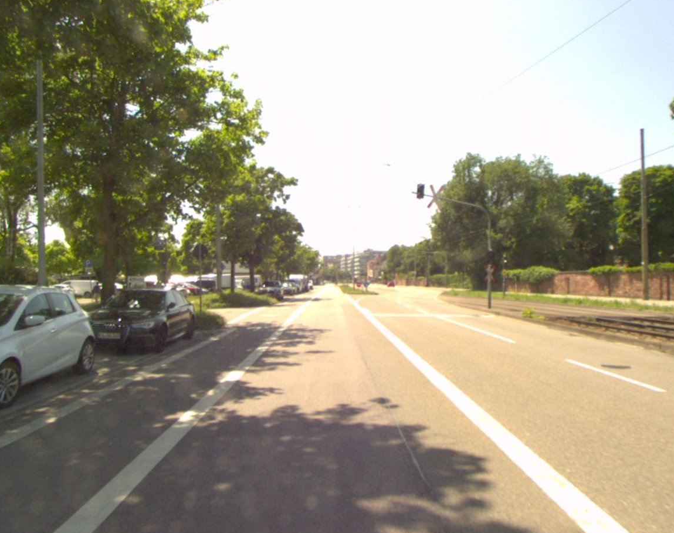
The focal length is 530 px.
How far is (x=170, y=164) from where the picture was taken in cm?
1496

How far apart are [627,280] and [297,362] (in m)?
33.6

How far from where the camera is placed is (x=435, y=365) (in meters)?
10.5

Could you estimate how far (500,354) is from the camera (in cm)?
1249

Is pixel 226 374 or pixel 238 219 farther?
pixel 238 219

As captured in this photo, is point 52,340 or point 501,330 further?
point 501,330

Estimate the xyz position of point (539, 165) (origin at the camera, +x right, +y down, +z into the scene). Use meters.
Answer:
(25.39, -12.54, 68.25)

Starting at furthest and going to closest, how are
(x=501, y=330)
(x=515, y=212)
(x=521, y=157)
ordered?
(x=521, y=157) > (x=515, y=212) > (x=501, y=330)

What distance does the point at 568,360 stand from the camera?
11912 millimetres

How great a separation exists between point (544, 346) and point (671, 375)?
14.6ft

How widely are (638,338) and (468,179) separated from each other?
5934 cm

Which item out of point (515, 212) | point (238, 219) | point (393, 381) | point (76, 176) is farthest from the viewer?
point (515, 212)

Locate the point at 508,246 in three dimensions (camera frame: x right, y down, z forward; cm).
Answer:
(2035, -224, 6420)

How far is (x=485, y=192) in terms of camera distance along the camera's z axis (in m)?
68.6

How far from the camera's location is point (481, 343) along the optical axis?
14619 millimetres

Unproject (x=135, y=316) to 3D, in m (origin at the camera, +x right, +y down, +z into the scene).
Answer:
(-4.75, 1.17, 12.44)

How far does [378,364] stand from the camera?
10.7 meters

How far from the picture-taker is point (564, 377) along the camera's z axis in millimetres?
9673

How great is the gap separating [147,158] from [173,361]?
244 inches

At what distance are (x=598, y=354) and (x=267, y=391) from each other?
347 inches

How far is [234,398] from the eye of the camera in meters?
7.72

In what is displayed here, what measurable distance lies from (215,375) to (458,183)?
2590 inches
